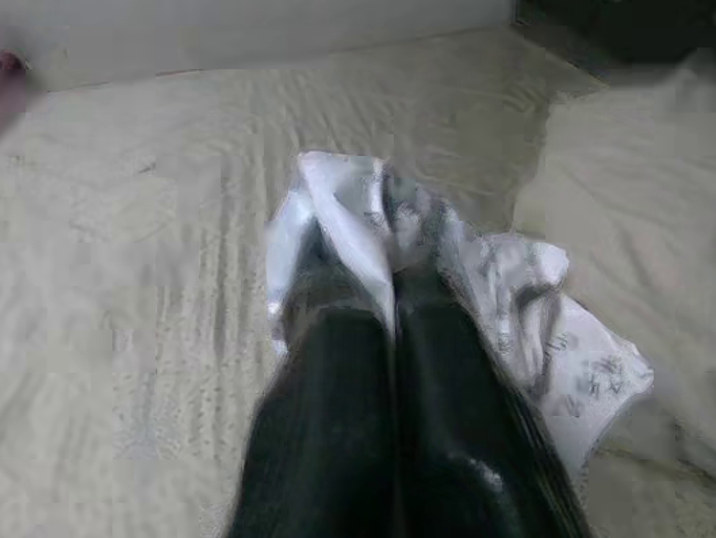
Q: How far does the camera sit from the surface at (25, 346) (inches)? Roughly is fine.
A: 24 in
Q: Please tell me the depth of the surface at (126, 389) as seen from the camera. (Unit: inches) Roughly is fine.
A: 22 in
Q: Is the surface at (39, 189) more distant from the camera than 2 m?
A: No
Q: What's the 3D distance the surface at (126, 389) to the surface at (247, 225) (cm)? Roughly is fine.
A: 30 cm
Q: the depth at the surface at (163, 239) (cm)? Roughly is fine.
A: 77 cm
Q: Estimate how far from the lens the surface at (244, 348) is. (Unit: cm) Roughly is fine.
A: 60 cm
